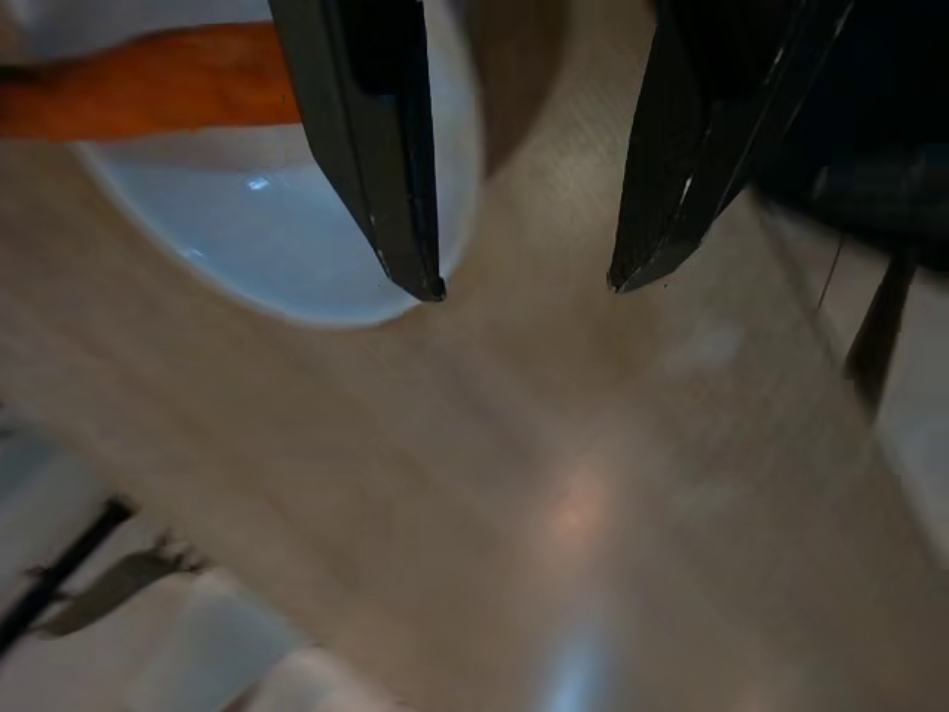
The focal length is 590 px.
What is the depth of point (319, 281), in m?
0.239
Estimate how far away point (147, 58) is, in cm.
17.7
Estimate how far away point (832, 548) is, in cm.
29.1
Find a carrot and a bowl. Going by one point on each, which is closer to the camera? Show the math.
Carrot: at (150, 92), depth ≈ 18.2 cm
Bowl: at (283, 223), depth ≈ 24.0 cm
Comparison: 18.2 < 24.0
Closer: carrot
